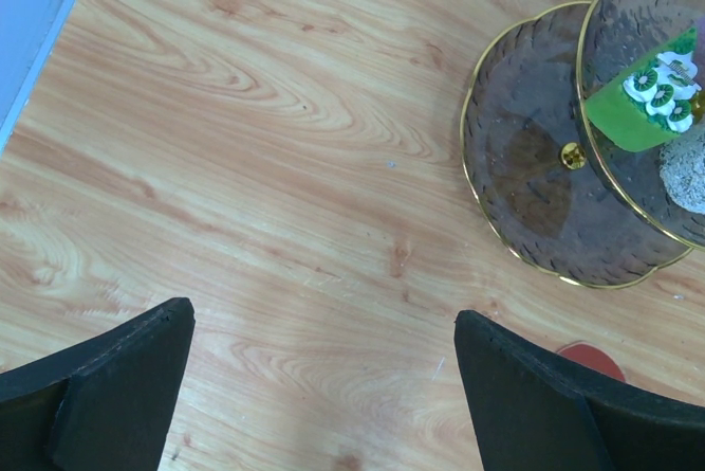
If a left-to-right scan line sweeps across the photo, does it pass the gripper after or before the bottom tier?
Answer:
Before.
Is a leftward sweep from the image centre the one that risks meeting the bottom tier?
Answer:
No.
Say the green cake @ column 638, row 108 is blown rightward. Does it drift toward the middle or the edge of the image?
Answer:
The edge.
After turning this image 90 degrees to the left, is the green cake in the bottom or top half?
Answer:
Top.
